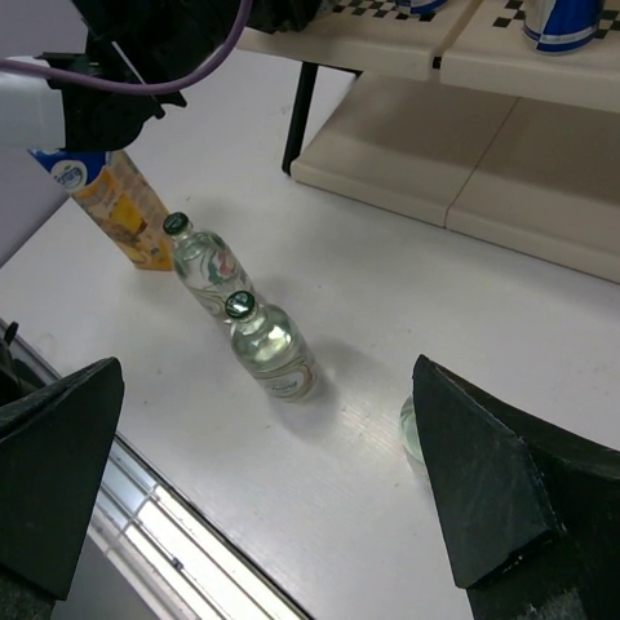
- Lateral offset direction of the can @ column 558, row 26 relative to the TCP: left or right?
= right
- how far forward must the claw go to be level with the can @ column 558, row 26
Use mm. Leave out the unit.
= 307
